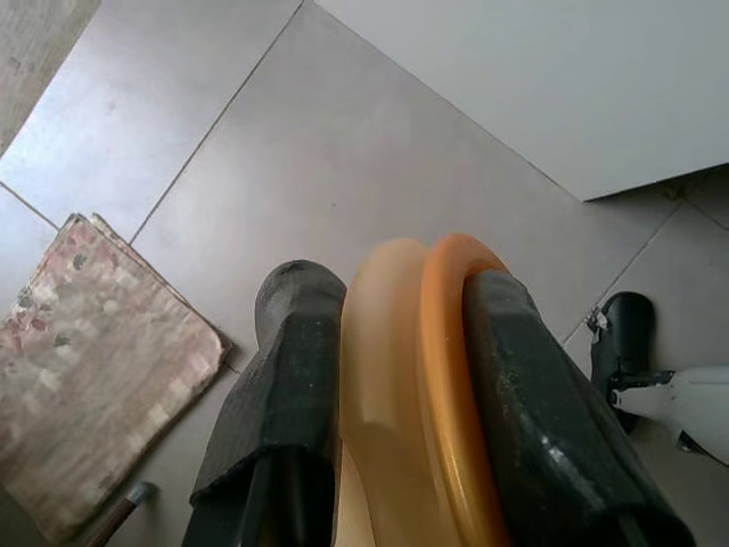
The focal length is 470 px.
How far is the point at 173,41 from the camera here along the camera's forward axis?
68.5cm

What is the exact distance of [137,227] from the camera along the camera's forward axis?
0.70 meters

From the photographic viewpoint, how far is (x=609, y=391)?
0.63 meters

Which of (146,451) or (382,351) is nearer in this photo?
(382,351)

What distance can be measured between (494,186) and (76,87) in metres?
0.65

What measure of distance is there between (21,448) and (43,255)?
11.99 inches

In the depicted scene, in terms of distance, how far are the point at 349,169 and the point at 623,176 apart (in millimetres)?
352

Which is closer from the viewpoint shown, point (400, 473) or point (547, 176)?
point (400, 473)

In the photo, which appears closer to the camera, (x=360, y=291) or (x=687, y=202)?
(x=360, y=291)

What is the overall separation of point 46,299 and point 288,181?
16.58 inches

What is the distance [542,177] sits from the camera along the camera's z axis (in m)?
0.64

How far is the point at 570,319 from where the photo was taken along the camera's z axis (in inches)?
25.73

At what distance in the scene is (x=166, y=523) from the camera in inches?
28.04

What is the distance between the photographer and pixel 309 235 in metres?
0.68

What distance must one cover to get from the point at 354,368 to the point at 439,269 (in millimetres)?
23

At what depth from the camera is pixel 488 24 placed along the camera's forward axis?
0.40 metres

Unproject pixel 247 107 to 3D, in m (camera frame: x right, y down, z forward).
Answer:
(-0.183, -0.243, 0.677)

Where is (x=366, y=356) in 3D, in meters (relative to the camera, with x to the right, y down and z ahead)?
(-0.001, 0.014, 0.075)

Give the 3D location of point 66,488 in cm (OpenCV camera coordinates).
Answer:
(-47.8, 33.8, 71.5)

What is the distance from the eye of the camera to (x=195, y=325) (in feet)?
2.27

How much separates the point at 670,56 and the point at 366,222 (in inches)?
17.00
